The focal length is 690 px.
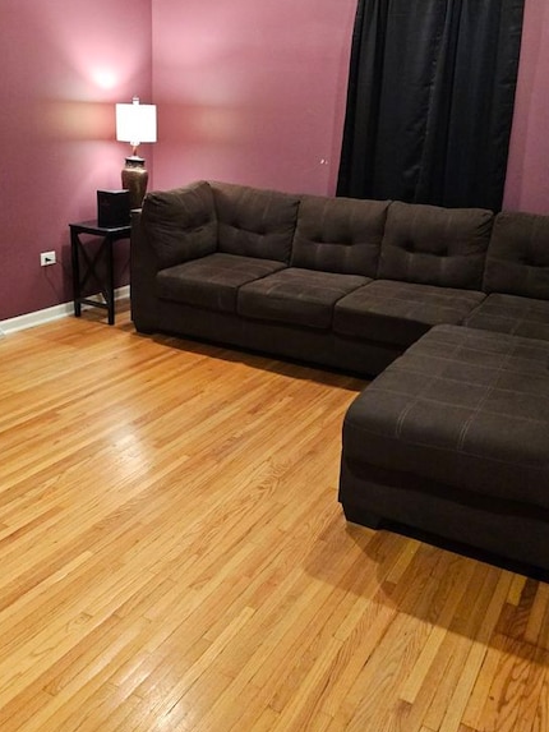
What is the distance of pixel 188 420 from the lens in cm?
318

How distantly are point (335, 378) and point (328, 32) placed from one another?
2274 millimetres

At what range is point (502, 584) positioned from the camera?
2197 millimetres

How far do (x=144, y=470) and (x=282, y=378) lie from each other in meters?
1.17

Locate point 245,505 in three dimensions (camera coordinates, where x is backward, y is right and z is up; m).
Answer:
(-2.55, -0.11, -0.50)

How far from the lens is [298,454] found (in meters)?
2.93

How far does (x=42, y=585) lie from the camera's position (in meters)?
2.12

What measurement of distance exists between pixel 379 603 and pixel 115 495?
3.43 feet

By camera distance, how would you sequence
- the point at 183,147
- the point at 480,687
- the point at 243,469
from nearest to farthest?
1. the point at 480,687
2. the point at 243,469
3. the point at 183,147

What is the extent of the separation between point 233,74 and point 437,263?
2.04 metres

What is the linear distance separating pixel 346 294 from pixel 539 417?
1.65 metres

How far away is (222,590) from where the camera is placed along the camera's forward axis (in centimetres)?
213

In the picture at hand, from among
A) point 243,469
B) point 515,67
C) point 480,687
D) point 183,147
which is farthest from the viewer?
point 183,147

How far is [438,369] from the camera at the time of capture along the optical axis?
2.55 m

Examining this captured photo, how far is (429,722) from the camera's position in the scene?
67.7 inches

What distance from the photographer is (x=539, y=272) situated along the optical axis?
3662mm

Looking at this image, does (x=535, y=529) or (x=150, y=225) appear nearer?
(x=535, y=529)

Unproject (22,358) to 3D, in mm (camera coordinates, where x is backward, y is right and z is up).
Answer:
(-3854, -1424, 48)

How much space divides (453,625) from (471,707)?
11.1 inches

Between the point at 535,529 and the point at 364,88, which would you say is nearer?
the point at 535,529

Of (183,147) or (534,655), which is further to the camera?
(183,147)

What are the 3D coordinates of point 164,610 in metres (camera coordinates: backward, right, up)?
(-2.04, -0.32, -0.70)

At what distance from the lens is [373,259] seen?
13.3 feet
